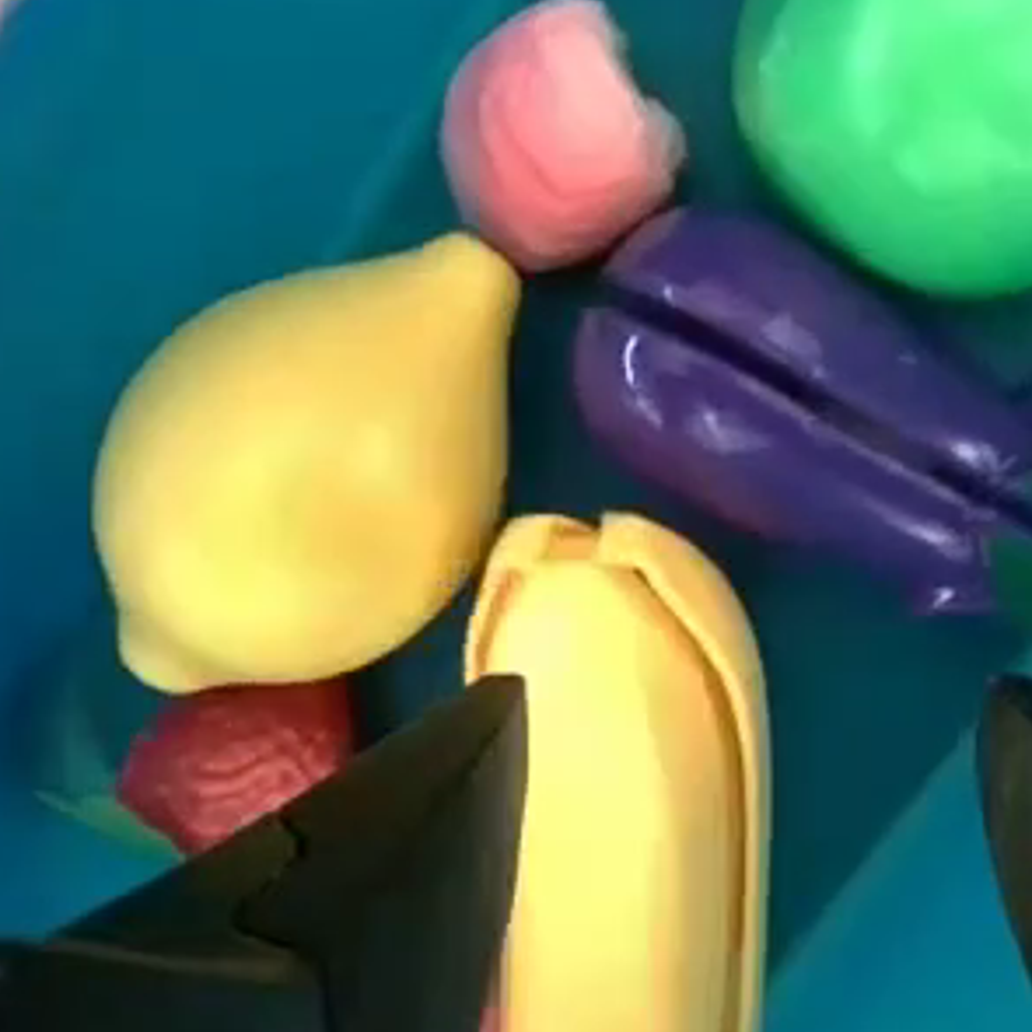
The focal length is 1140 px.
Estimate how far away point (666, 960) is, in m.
0.12
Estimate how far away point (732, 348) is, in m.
0.12
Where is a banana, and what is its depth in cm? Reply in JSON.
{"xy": [613, 620], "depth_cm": 11.8}
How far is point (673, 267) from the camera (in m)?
0.12
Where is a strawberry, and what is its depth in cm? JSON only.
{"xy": [246, 743], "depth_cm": 13.5}
